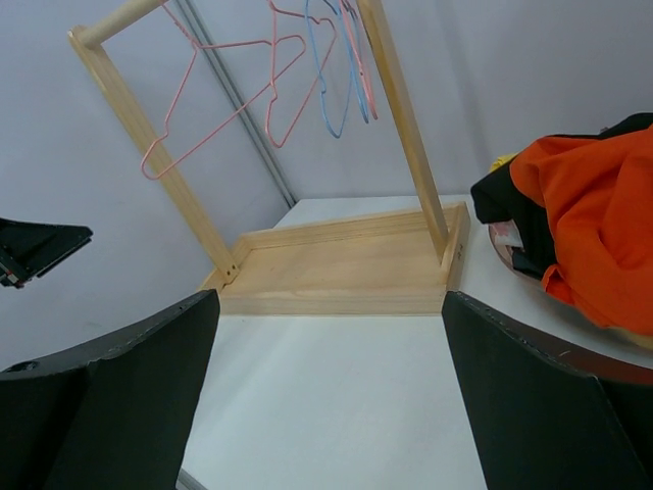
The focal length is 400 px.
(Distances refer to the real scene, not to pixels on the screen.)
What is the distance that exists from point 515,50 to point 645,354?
0.471m

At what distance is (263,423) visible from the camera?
59.0 cm

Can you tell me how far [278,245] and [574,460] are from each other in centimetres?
92.7

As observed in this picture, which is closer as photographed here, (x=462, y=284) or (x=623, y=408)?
(x=623, y=408)

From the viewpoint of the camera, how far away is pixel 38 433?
6.3 cm

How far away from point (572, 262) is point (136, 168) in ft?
2.802

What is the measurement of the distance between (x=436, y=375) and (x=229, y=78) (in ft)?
2.853

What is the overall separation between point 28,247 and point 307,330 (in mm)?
427

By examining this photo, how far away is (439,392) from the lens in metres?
0.510

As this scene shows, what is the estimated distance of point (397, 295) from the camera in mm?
623

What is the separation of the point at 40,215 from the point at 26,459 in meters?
0.866

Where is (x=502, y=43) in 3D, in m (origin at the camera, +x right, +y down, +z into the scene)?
(0.283, -0.319, 0.627)

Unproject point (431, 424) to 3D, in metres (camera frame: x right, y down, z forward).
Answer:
(0.130, 0.218, 0.483)

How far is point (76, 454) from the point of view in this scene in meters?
0.071

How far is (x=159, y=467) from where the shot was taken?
0.102m

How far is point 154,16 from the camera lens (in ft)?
2.959

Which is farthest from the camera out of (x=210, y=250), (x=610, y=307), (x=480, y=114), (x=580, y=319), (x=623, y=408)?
(x=210, y=250)

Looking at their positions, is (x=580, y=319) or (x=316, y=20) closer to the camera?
(x=580, y=319)

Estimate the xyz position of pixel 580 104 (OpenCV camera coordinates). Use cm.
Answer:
(40.7, -22.2, 62.5)

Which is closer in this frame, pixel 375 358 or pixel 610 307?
pixel 610 307

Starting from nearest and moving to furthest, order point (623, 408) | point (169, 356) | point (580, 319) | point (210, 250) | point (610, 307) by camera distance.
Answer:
1. point (623, 408)
2. point (169, 356)
3. point (610, 307)
4. point (580, 319)
5. point (210, 250)

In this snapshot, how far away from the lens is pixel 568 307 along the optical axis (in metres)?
0.526

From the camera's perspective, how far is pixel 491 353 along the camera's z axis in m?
0.104
